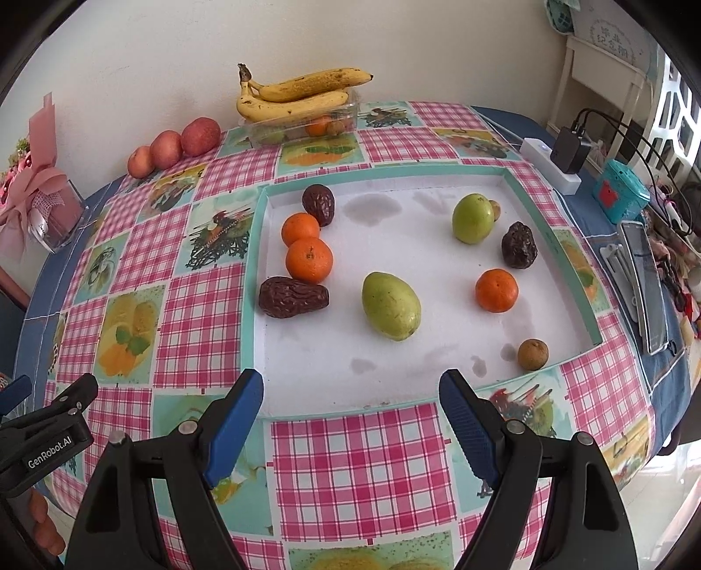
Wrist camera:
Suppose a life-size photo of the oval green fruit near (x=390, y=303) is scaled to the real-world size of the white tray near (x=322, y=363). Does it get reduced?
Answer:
no
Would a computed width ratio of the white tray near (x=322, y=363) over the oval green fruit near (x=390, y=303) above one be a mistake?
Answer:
no
